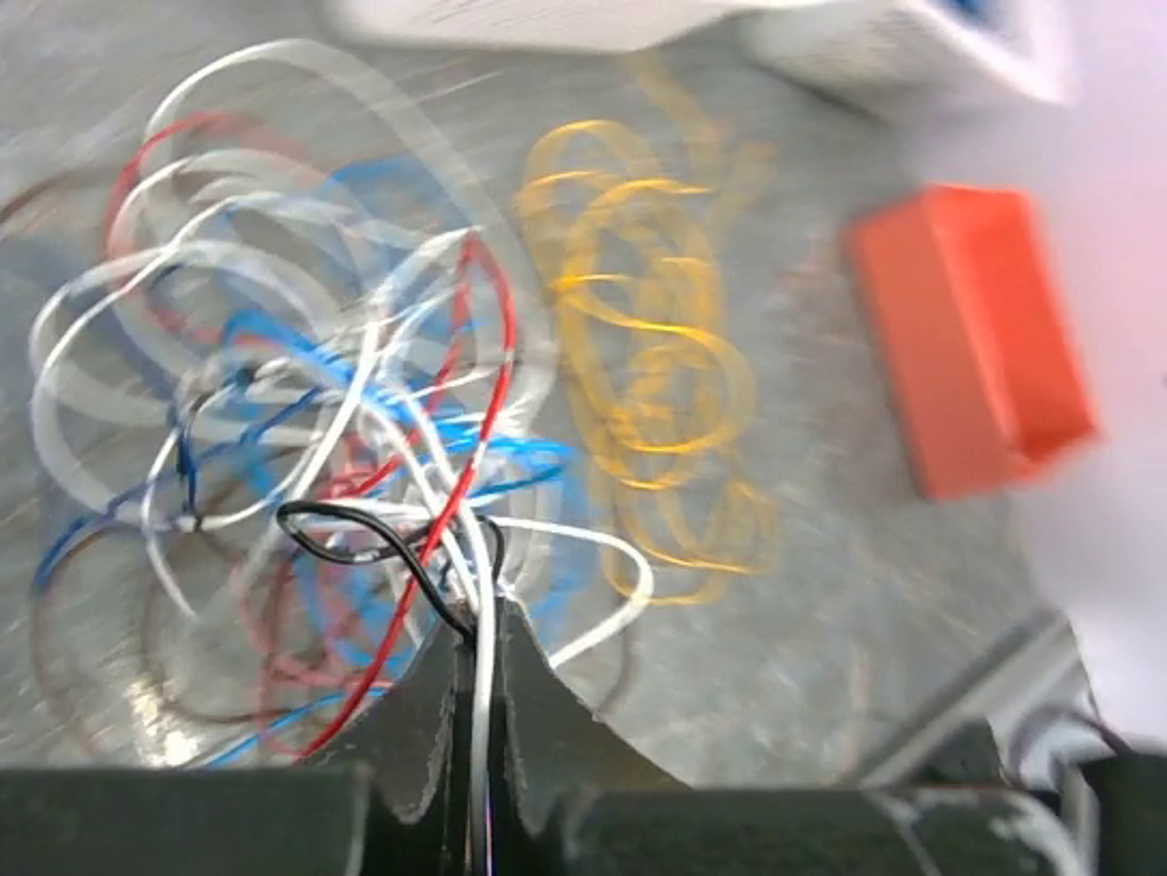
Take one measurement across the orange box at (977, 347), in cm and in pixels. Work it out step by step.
True size ≈ 19.0 cm
Edges: (929, 190), (1018, 481)
Size in pixels = √((1018 − 929)² + (481 − 190)²) = 304 px
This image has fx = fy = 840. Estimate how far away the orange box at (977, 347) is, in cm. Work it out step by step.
Depth = focal length × true size / size in pixels = 840 × 19.0 / 304 = 52.5 cm
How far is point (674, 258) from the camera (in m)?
0.44
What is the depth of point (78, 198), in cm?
25.8
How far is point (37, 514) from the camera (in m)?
0.23
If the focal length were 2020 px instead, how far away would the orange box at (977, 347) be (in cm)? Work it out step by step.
Depth = focal length × true size / size in pixels = 2020 × 19.0 / 304 = 126.2 cm
